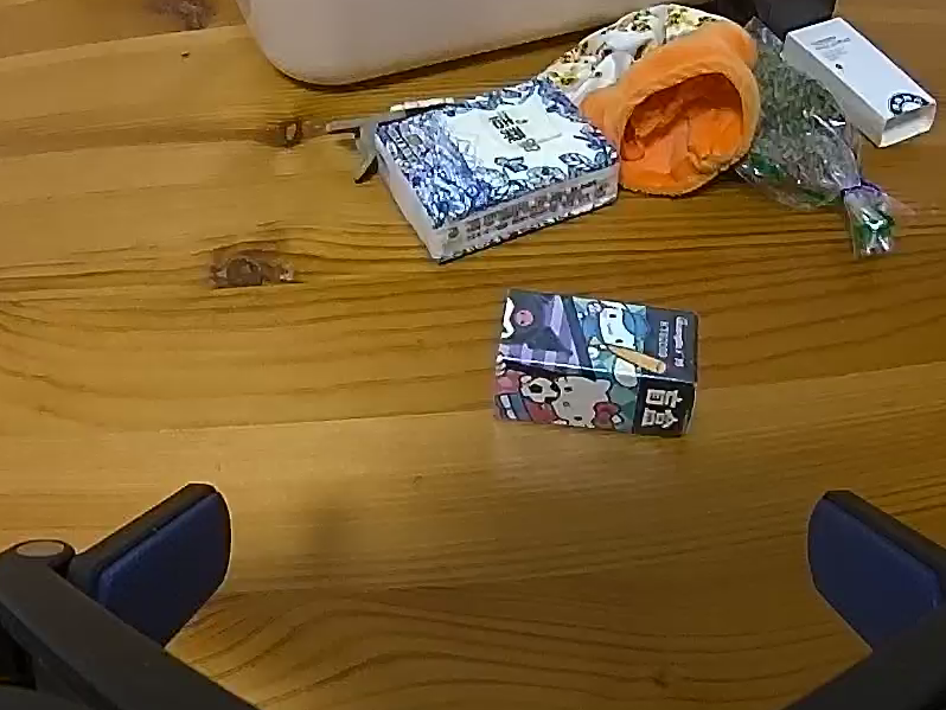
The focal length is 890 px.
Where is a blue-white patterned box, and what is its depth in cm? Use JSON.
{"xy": [499, 168], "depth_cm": 26.2}
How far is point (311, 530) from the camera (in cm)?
21.0
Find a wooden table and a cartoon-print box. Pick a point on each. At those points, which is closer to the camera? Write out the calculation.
Wooden table: at (49, 281), depth: about 25.9 cm
Cartoon-print box: at (596, 364), depth: about 21.6 cm
Comparison: 21.6 < 25.9
Answer: cartoon-print box
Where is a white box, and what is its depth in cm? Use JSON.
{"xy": [861, 80], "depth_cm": 31.3}
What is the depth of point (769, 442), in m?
0.23
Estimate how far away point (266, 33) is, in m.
0.30
